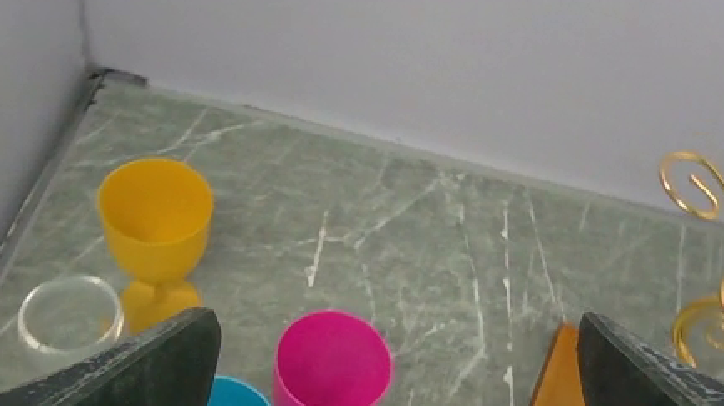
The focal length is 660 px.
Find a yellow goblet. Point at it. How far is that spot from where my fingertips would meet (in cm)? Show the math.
Where the fingertips would meet: pixel (428, 329), depth ~ 14.9 cm
Yellow goblet: pixel (154, 201), depth ~ 53.0 cm
Ahead = object depth - fingertip depth = 53.0 - 14.9 = 38.1 cm
Right of the fingertips ~ -21.9 cm
Down from the fingertips ~ -5.6 cm
Total distance = sqrt(ahead**2 + right**2 + down**2) = sqrt(38.1**2 + (-21.9)**2 + (-5.6)**2) = 44.3 cm
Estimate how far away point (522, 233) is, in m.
0.827
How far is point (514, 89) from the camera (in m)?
0.789
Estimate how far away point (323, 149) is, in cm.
81.0
